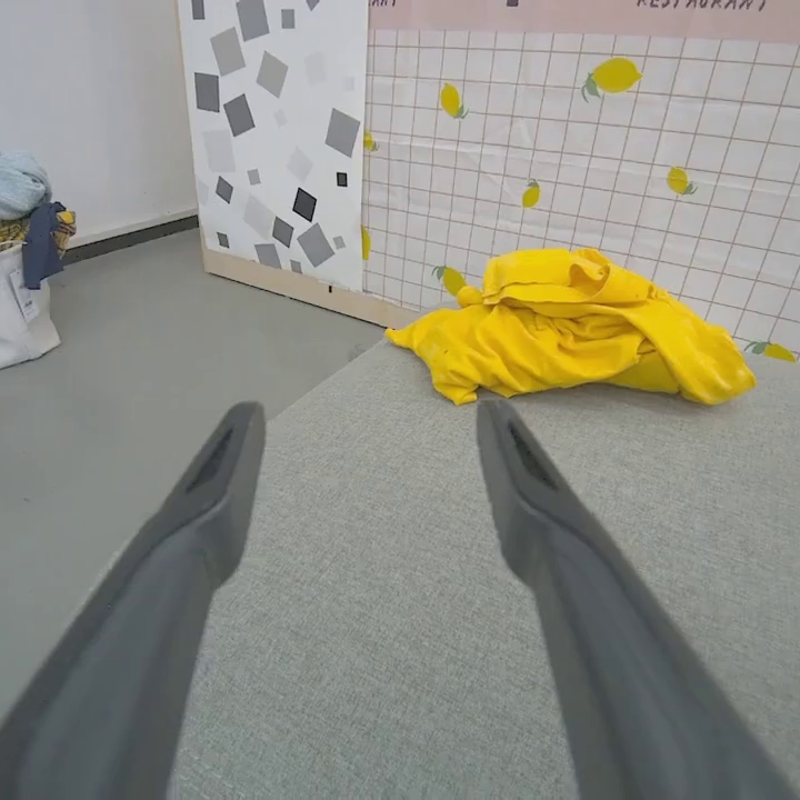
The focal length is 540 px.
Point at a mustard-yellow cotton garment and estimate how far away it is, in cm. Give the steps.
Pixel: (571, 323)
Endpoints: (570, 252), (570, 386)
Size in the image = 386 - 252 = 134 px
Physical size ≈ 9.3 cm
Distance = focal length × physical size / size in the image = 540 × 9.3 / 134 = 37.5 cm
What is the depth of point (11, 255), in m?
1.045
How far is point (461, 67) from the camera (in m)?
0.953
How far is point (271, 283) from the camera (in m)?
1.443
